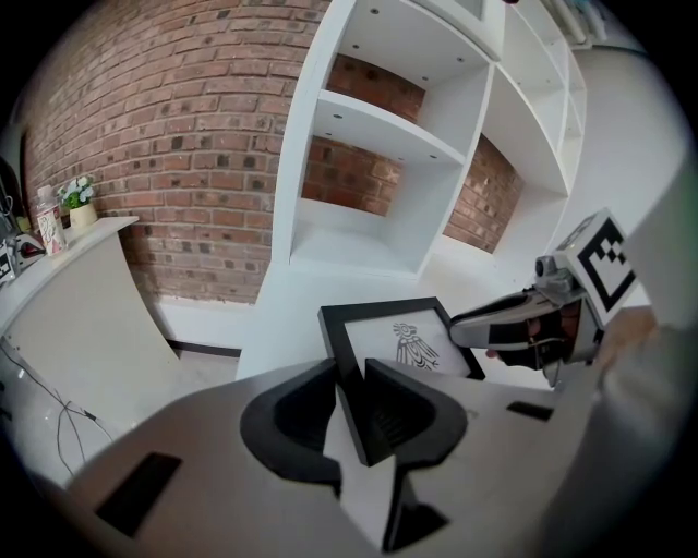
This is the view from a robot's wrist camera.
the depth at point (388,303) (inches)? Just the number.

6.0

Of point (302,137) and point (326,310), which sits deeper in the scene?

point (302,137)

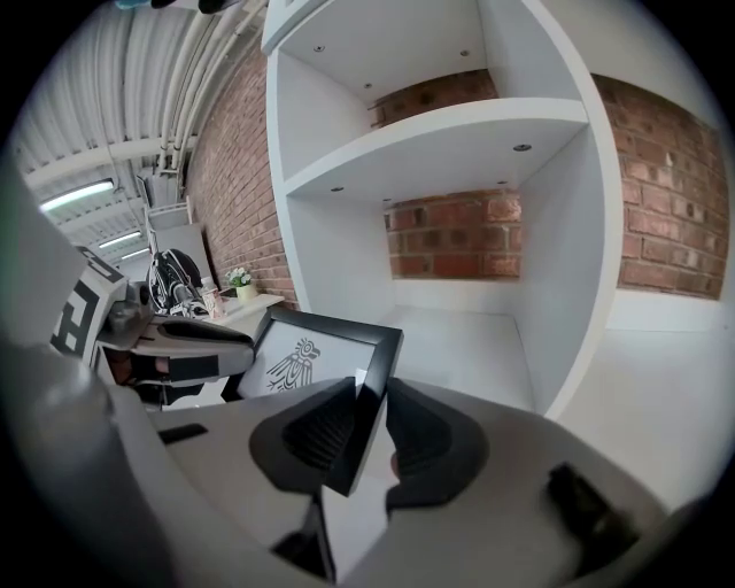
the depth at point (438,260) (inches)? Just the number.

16.1

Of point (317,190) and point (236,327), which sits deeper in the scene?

point (236,327)

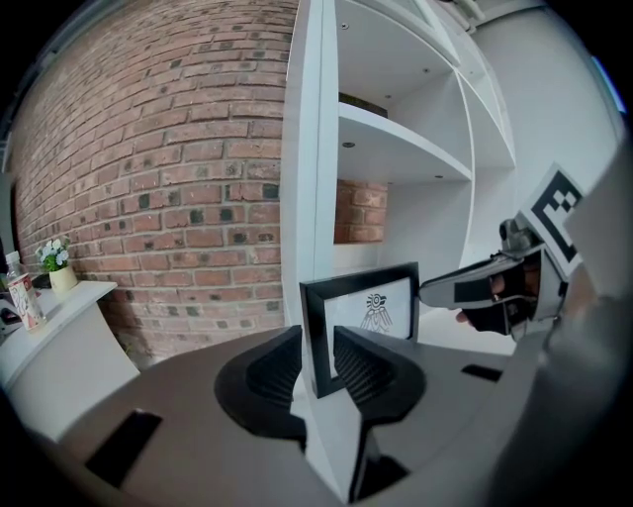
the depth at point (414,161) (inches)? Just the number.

6.6

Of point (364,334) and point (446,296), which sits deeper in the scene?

point (446,296)

